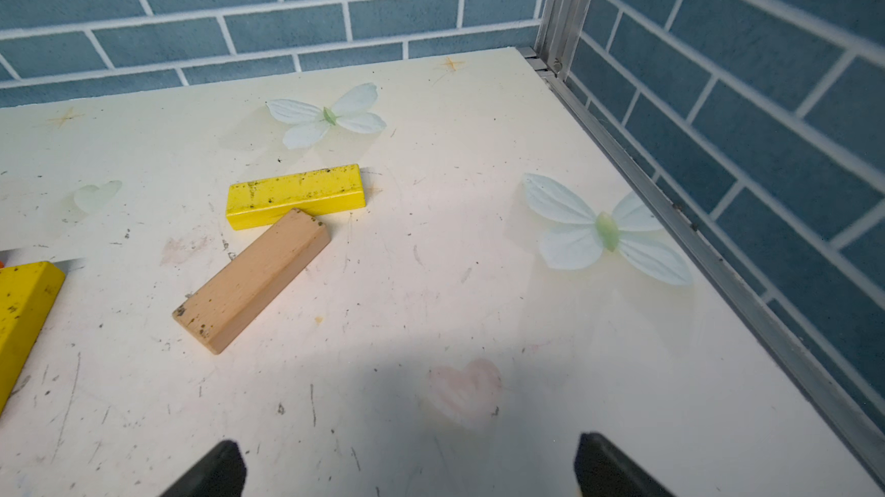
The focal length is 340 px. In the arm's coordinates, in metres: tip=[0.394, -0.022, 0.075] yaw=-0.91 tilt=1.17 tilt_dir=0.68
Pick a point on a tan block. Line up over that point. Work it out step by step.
Tan block: at (252, 279)
Going straight down, the gripper lands at: (408, 491)
Offset right in the image: about -0.087 m
Offset up in the image: about 0.092 m
Image right, in the arm's axes = (cos(yaw), sin(yaw)) = (cos(-0.91), sin(-0.91)) = (0.614, -0.790)
Image up, in the arm's axes = (-sin(yaw), cos(yaw)) = (0.790, 0.614)
Move = offset right * image right + offset up * image up = -0.087 * (0.614, -0.790) + 0.092 * (0.790, 0.614) = (0.019, 0.125) m
New position = tip + move = (0.394, -0.022) + (0.019, 0.125) = (0.413, 0.103) m
Distance to move = sqrt(0.019^2 + 0.125^2) = 0.126 m
Already lined up (within 0.02 m)? 0.126 >= 0.02, so no
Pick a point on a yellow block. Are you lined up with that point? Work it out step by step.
Yellow block: at (296, 195)
Going straight down, the gripper lands at: (408, 491)
Offset right in the image: about -0.075 m
Offset up in the image: about 0.157 m
Image right, in the arm's axes = (cos(yaw), sin(yaw)) = (cos(-0.91), sin(-0.91)) = (0.614, -0.790)
Image up, in the arm's axes = (-sin(yaw), cos(yaw)) = (0.790, 0.614)
Move = offset right * image right + offset up * image up = -0.075 * (0.614, -0.790) + 0.157 * (0.790, 0.614) = (0.078, 0.156) m
New position = tip + move = (0.394, -0.022) + (0.078, 0.156) = (0.472, 0.134) m
Distance to move = sqrt(0.078^2 + 0.156^2) = 0.174 m
Lined up (within 0.02 m)? 0.174 >= 0.02, so no
